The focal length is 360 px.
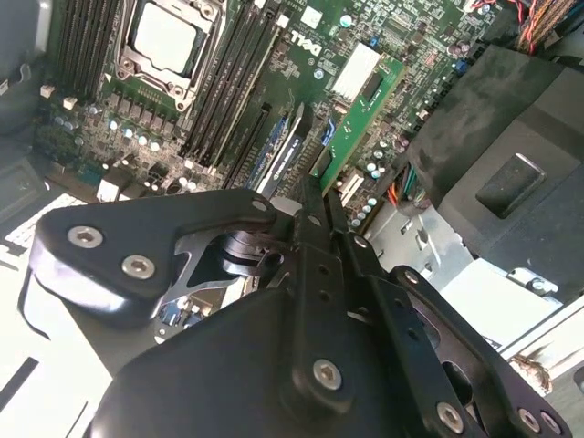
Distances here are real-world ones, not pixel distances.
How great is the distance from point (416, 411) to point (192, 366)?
0.135 feet

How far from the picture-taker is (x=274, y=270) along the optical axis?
0.115 metres

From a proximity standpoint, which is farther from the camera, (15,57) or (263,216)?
(15,57)

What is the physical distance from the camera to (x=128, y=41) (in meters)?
0.292

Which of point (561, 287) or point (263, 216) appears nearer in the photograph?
point (263, 216)

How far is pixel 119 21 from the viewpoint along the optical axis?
0.947ft

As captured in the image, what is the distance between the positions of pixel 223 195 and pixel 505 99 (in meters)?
0.187

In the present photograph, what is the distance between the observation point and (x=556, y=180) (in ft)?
0.581

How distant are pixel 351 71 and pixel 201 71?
0.125 m

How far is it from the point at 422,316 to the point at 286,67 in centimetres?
24.6

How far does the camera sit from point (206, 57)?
29.4 cm

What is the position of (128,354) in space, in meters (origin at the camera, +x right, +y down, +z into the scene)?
(-0.031, 0.026, 0.068)

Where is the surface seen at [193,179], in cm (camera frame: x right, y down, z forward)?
(-9.5, -3.6, 35.7)

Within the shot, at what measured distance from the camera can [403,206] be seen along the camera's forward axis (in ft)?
0.934

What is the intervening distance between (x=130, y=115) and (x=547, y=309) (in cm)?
35.6

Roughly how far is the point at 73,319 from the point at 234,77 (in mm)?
271

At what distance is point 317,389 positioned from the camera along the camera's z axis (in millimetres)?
61

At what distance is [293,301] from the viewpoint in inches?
3.23

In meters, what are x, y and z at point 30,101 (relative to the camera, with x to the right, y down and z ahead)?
(-0.231, -0.102, 0.318)

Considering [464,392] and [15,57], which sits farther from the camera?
[15,57]

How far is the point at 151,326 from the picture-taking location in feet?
0.245

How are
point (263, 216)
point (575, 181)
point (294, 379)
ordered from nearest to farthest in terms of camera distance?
1. point (294, 379)
2. point (263, 216)
3. point (575, 181)

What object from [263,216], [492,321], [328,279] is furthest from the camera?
[492,321]
